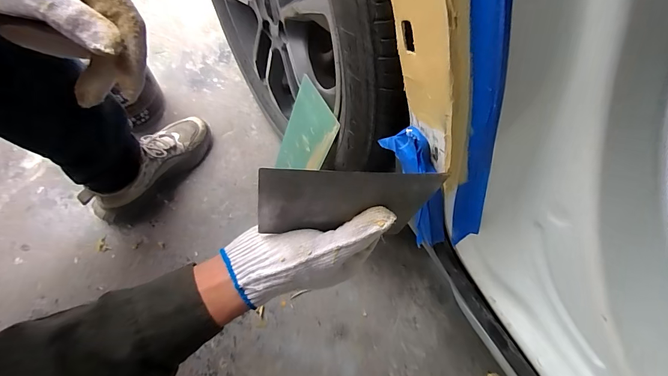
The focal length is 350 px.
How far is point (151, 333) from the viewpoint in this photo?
271 mm

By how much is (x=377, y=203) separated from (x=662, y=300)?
0.812ft

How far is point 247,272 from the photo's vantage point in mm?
281

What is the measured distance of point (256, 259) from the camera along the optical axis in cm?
28.3

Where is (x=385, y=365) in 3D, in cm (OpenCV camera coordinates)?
(9.2, 31.5, 62.5)

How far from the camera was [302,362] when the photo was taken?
2.025 feet

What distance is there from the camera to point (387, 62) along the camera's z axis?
0.330 m

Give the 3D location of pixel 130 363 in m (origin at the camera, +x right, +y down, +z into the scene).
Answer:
(-0.156, 0.134, 0.270)

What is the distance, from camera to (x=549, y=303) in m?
0.320

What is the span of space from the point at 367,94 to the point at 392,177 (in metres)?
0.135

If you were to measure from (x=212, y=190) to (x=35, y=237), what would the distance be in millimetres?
330

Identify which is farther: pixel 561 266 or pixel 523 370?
pixel 523 370

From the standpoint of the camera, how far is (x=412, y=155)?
11.41 inches

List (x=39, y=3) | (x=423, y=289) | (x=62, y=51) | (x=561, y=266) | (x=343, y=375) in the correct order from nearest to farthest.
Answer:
(x=39, y=3), (x=62, y=51), (x=561, y=266), (x=343, y=375), (x=423, y=289)

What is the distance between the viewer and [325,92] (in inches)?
19.91

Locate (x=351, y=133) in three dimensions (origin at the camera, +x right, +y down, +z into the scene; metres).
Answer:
(0.022, -0.067, 0.429)

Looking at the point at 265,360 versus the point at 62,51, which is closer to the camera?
the point at 62,51

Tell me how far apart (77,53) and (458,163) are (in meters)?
0.302

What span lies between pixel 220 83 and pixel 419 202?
719mm

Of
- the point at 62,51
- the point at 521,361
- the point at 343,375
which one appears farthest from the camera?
the point at 343,375

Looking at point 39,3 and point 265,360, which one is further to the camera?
point 265,360

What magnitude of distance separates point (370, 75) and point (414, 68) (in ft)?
0.399

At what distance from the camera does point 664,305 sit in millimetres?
289
